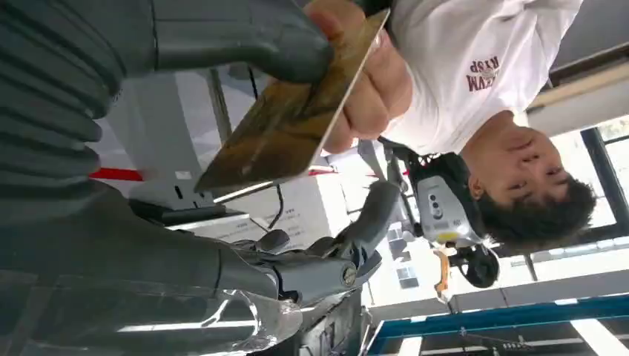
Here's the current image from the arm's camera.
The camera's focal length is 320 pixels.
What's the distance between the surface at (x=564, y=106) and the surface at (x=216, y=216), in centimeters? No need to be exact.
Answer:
266
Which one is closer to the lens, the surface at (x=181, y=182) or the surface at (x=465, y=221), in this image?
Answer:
surface at (x=181, y=182)
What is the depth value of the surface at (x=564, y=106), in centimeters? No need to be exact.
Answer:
240
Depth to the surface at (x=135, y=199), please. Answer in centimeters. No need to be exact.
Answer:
106
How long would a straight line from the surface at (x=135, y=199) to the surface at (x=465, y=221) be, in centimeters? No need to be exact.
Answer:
149
